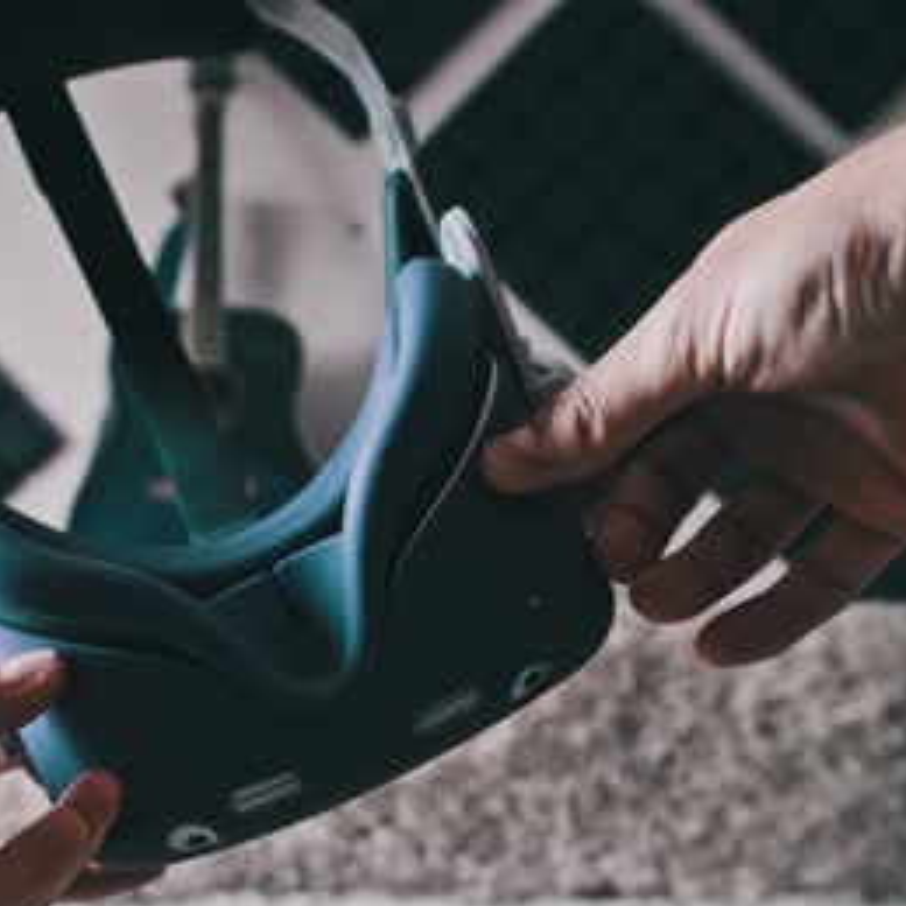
What distance is the black plastic strap at (127,302) from the camera at (centimetres)? A rough figure will do. Reply in plain English. Approximately 81 cm.
In this picture, how far from the camera is the vr headset face cushion at (211,568) (centimetres)? A rough figure will do. Reply in plain English. Roughly 72 cm from the viewpoint.
The vr headset face cushion at (211,568) and the black plastic strap at (127,302): distance (centimetres)? A rough figure will do. Reply in plain English. I get 12 cm.
